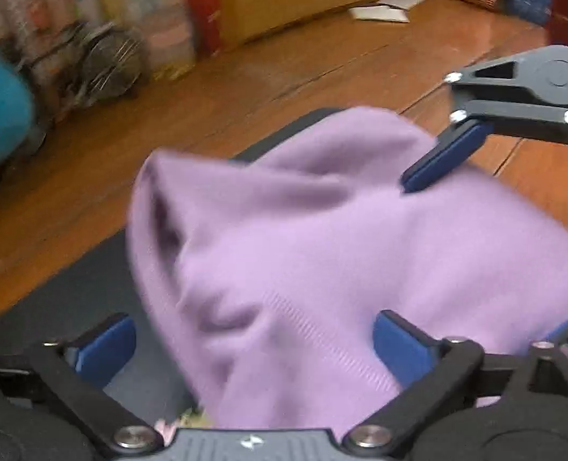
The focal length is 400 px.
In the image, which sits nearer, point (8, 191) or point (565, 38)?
point (8, 191)

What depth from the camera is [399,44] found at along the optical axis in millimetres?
374

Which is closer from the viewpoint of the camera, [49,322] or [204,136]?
[49,322]

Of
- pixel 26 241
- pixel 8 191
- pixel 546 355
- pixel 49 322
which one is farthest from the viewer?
pixel 8 191

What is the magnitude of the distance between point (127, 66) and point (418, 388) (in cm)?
37.2

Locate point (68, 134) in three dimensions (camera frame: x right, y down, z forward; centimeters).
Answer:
(-17.9, -8.1, 29.7)

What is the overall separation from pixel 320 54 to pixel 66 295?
1.004 ft

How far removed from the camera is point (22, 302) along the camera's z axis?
0.610 ft

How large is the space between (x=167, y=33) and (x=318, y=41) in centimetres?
15.3

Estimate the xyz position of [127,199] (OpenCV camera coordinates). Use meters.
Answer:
(-0.097, -0.019, 0.237)

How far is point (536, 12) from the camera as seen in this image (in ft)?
1.563

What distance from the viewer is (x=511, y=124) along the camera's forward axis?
163 millimetres

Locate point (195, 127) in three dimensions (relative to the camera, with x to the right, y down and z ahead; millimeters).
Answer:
(-64, -76, 285)

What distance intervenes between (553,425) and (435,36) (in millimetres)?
439

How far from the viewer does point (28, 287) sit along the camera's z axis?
192 mm

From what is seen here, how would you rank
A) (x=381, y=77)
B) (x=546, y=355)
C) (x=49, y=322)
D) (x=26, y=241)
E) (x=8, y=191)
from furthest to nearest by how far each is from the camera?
(x=381, y=77) > (x=8, y=191) > (x=26, y=241) > (x=49, y=322) > (x=546, y=355)

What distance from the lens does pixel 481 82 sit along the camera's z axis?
17.1cm

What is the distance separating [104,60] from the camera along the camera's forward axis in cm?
32.4

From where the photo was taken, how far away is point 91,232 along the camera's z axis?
21.9 cm

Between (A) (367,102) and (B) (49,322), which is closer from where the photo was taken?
(B) (49,322)

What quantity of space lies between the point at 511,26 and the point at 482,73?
390 mm

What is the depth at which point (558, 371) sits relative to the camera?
69 millimetres

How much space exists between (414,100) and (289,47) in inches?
5.82
